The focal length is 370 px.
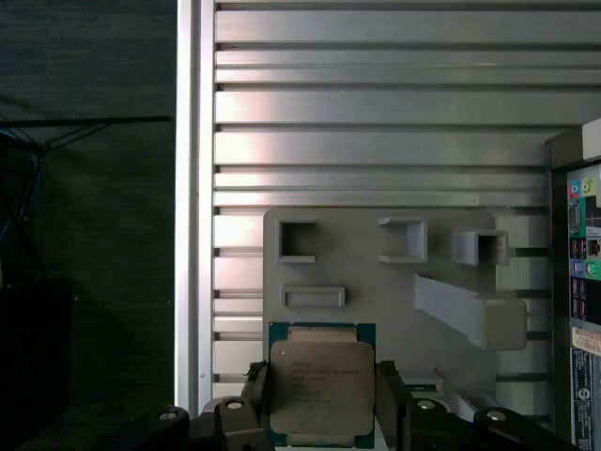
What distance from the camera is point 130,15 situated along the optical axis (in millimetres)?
1217

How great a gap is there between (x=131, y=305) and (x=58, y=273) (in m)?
0.26

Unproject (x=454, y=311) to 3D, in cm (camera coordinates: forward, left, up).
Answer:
(26.5, -11.1, -5.9)

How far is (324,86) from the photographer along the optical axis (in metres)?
0.36

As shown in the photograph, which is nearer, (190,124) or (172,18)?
(190,124)

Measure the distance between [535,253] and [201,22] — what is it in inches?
15.48

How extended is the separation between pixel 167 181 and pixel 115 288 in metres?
0.38

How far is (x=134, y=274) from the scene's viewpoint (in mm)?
1184

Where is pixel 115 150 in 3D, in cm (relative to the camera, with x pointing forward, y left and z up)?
(120.3, 59.7, 25.5)

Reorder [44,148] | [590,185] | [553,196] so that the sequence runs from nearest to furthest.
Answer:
[590,185] < [553,196] < [44,148]

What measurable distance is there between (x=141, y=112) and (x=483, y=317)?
1.25 meters

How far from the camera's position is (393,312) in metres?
0.35

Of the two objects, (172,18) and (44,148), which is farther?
(172,18)

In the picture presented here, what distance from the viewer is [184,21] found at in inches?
14.17

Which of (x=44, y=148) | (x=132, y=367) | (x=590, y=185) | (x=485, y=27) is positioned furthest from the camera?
(x=132, y=367)

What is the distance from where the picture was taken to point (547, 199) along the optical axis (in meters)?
0.35

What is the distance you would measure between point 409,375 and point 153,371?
1058 millimetres

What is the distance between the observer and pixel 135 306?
3.870 ft

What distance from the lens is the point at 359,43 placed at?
360 millimetres

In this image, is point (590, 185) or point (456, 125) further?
point (456, 125)

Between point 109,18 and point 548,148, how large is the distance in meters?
1.38

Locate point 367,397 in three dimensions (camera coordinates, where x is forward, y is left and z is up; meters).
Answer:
(0.150, -0.028, -0.068)

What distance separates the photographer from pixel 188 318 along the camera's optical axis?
353mm
